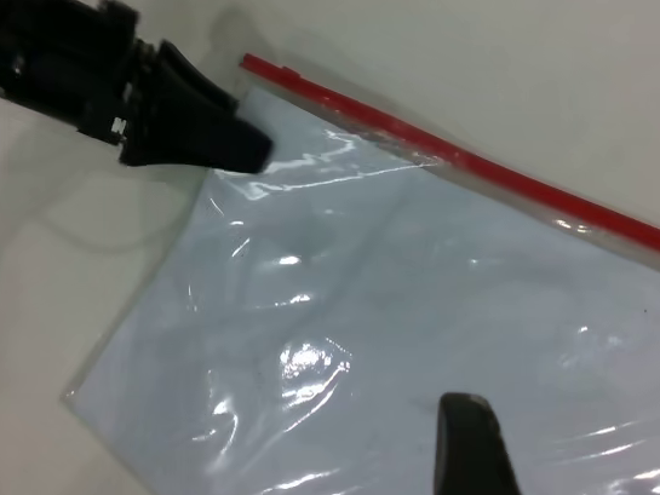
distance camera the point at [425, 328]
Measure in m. roughly 0.340 meters
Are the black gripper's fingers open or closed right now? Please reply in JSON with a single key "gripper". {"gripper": "open"}
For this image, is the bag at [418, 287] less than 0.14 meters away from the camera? no
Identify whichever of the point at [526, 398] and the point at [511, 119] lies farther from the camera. the point at [511, 119]
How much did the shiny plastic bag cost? I can't tell the bag's price from a photo.
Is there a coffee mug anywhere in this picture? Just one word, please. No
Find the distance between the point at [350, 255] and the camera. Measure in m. roughly 0.370 meters
